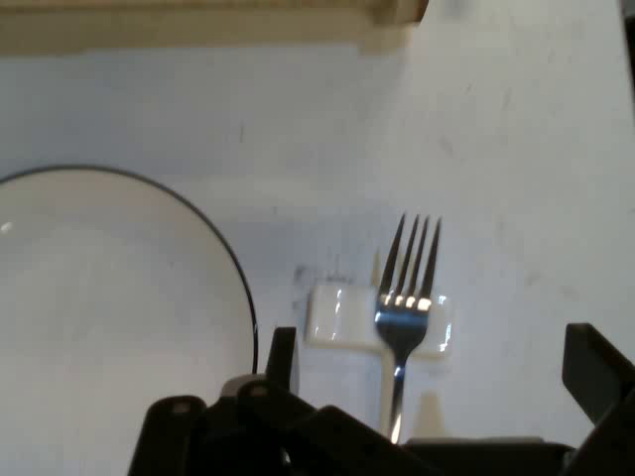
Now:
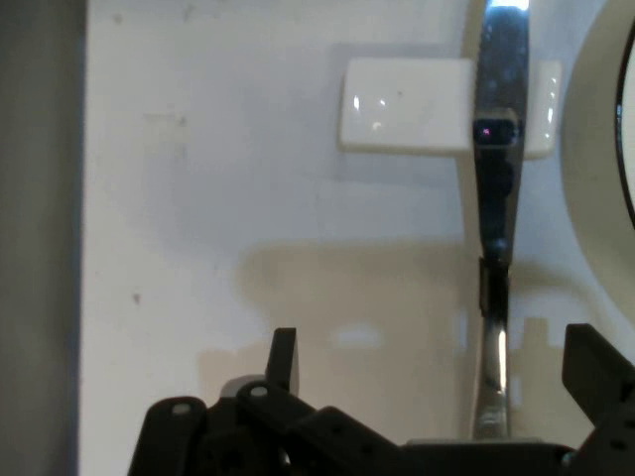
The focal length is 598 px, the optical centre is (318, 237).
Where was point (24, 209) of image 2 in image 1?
out of view
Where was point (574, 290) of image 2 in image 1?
out of view
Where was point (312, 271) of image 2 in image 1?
out of view
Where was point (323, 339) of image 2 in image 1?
out of view
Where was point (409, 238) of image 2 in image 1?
out of view
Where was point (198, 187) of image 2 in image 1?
out of view
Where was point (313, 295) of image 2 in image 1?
out of view
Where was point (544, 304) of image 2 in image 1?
out of view
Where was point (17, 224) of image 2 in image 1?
out of view
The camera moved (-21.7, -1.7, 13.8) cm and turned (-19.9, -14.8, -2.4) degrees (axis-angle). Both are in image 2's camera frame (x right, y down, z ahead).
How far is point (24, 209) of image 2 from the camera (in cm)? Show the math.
In image 1: out of view, so can't triangulate
Depth by eye ~ 35.8 cm
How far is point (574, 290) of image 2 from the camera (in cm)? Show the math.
In image 1: out of view, so can't triangulate
Depth by eye ~ 21.5 cm
